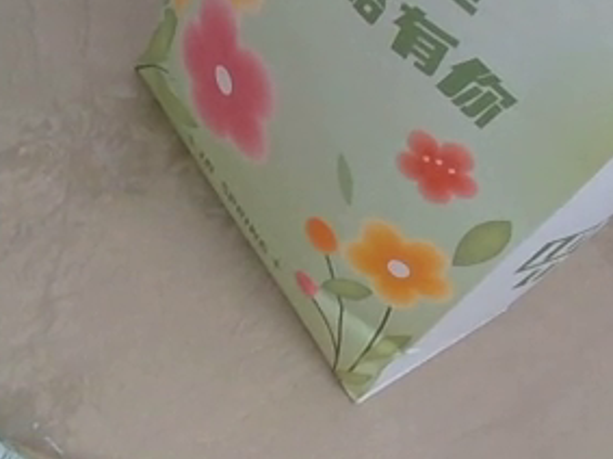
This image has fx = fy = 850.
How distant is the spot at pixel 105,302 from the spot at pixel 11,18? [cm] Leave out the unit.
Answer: 16.0
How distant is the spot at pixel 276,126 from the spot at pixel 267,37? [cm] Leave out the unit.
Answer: 3.8
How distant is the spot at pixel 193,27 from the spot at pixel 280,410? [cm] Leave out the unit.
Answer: 17.1
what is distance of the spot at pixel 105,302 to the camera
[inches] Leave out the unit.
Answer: 14.7
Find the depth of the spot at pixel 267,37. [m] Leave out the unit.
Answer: 0.317
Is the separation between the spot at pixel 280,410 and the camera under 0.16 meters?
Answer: no
